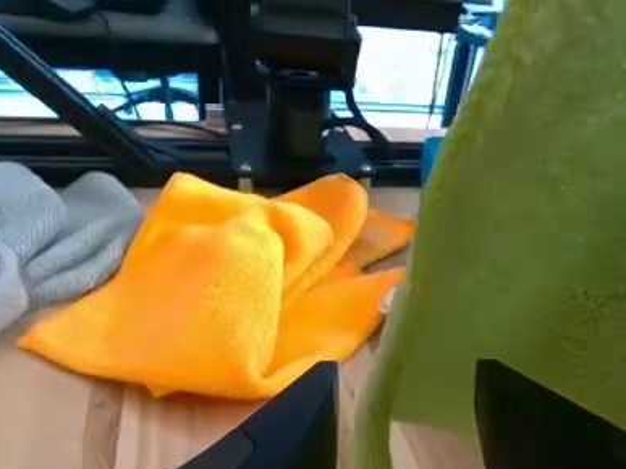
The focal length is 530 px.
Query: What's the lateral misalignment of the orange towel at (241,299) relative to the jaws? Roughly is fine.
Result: Left: 74 mm.
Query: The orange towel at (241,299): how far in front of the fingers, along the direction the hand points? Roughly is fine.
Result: ~158 mm.
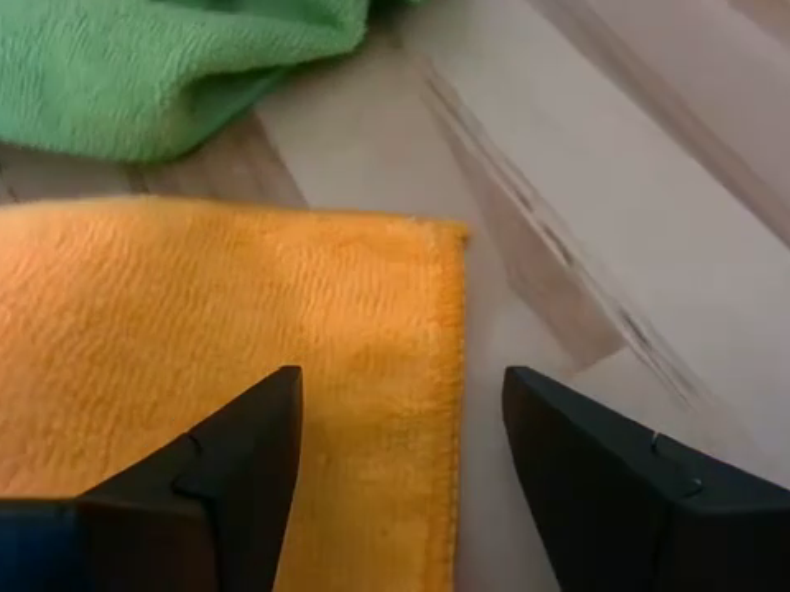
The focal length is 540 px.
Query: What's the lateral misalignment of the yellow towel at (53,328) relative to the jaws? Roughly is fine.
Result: Left: 75 mm.
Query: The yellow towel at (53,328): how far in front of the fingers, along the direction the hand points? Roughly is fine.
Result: ~6 mm.
